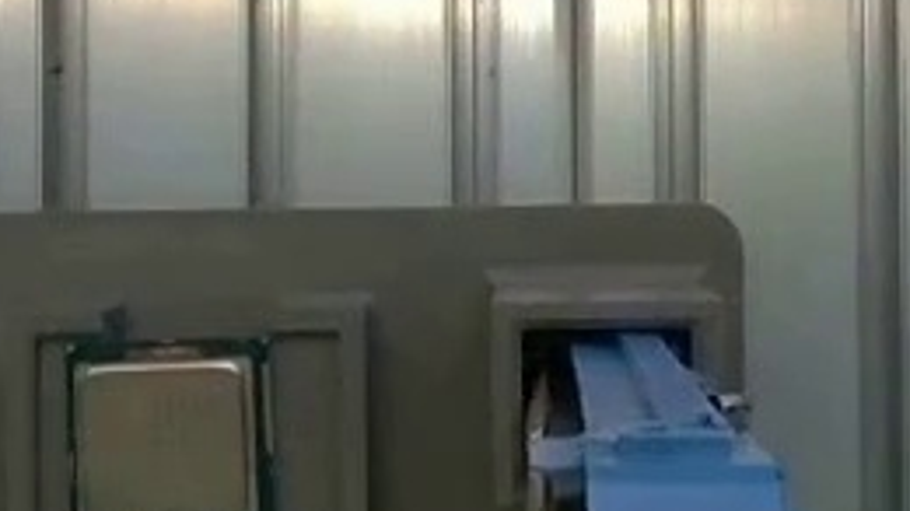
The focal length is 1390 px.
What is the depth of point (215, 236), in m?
0.262
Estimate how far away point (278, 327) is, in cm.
25.4
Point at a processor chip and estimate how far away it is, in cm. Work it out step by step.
Position in the image: (162, 421)
Opposite edges: (75, 444), (260, 444)
Span in pixels = 260 - 75 = 185 px
Actual span ≈ 3.3 cm
Distance from the camera = focal length * actual span / span in pixels = 1390 * 3.3 / 185 = 24.8 cm
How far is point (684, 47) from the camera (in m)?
0.277
